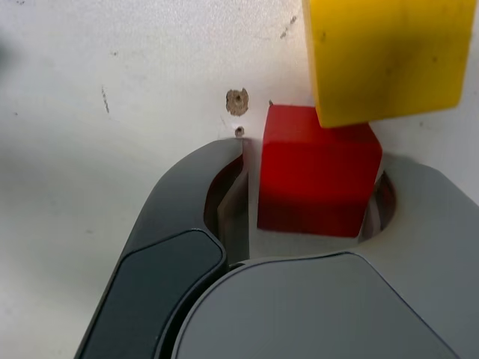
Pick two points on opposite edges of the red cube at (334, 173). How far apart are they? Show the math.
Actual size ≈ 3.9 cm
Edges: (261, 166), (376, 177)
Size in pixels = sqrt((376 - 261)^2 + (177 - 166)^2) = 116 px
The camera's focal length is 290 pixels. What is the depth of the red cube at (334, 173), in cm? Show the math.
Distance = focal length * actual size / size in pixels = 290 * 3.9 / 116 = 9.8 cm
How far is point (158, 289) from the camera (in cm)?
6.4
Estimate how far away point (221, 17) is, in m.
0.115
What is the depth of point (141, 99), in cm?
13.8
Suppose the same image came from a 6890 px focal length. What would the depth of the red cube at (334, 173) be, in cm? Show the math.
Distance = focal length * actual size / size in pixels = 6890 * 3.9 / 116 = 231.6 cm
